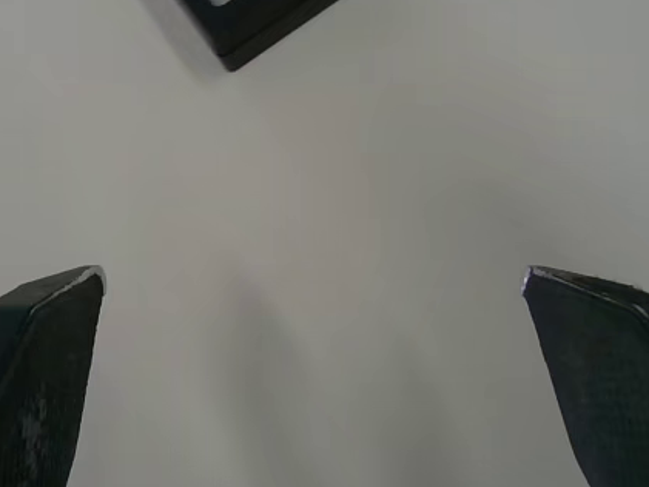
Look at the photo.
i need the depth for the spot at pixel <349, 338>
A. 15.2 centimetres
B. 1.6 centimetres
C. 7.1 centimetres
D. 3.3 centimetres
A.

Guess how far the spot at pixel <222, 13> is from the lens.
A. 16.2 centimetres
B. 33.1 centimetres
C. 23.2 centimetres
A.

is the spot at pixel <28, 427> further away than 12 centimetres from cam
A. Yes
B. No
B.

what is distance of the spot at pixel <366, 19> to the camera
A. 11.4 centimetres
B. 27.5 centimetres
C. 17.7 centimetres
C.

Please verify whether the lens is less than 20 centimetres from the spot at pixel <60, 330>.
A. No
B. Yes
B.

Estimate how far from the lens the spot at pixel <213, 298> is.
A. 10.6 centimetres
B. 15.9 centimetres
B.

